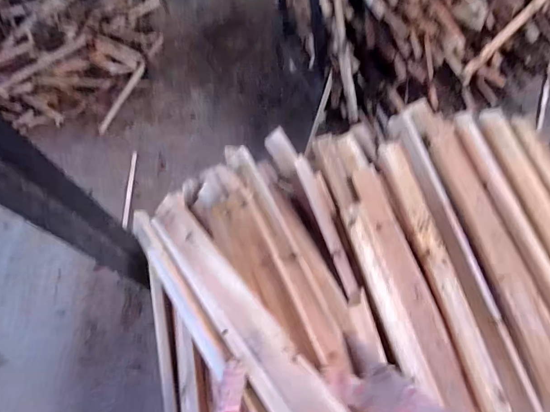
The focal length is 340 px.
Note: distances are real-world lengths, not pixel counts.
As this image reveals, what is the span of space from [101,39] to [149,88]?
0.320 m

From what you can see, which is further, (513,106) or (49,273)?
(513,106)

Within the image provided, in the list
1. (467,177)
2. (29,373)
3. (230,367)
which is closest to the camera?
(230,367)

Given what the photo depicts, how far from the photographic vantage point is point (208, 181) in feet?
2.177

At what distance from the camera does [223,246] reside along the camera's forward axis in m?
0.556

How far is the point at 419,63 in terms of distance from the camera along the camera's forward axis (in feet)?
3.648

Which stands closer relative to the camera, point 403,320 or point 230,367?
point 230,367

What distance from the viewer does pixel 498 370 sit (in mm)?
532

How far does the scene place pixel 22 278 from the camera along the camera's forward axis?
145.2 centimetres

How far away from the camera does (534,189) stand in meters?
0.641

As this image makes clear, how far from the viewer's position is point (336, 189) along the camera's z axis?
67.2 cm

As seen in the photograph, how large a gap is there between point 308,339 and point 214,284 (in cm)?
14.5

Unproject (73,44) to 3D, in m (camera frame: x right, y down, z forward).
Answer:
(-0.953, -0.760, 1.723)

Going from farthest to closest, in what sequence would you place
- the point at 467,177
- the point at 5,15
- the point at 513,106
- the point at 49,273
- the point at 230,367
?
the point at 5,15 > the point at 513,106 > the point at 49,273 > the point at 467,177 > the point at 230,367

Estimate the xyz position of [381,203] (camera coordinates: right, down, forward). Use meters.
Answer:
(0.199, -0.004, 0.635)

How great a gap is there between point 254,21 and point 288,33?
1.599 feet

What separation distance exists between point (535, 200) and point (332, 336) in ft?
1.592

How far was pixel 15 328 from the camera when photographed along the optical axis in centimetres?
134.9

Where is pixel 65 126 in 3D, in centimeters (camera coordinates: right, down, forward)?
(-99.0, -37.1, 169.2)

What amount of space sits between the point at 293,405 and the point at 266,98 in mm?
1586

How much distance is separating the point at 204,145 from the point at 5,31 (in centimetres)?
119.4

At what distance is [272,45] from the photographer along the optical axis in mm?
1765

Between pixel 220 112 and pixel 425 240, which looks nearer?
pixel 425 240
